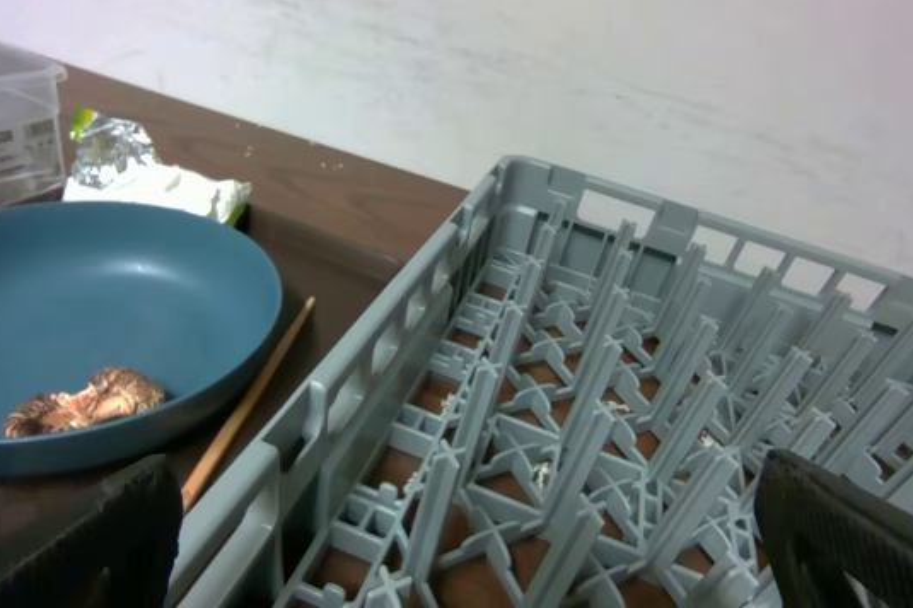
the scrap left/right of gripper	left
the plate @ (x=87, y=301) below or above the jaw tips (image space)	above
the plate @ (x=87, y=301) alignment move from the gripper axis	left 24 cm; down 7 cm
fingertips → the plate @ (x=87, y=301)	35 cm
